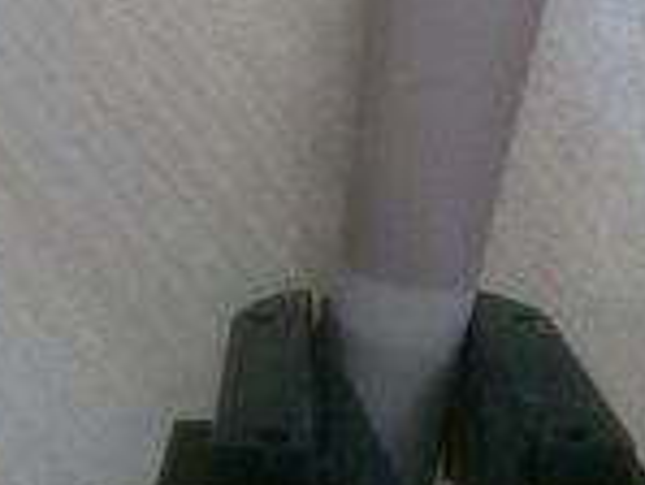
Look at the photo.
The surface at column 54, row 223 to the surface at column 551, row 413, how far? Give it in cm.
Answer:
Straight line: 6.7 centimetres.
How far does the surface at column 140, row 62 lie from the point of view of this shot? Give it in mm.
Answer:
Close to 112 millimetres.
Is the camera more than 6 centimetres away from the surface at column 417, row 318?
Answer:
Yep
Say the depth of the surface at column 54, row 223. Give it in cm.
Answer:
It's about 11.5 centimetres away.
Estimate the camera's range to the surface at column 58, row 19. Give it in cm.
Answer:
Estimated at 11.1 centimetres.
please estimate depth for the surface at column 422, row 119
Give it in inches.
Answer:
3.1 inches.
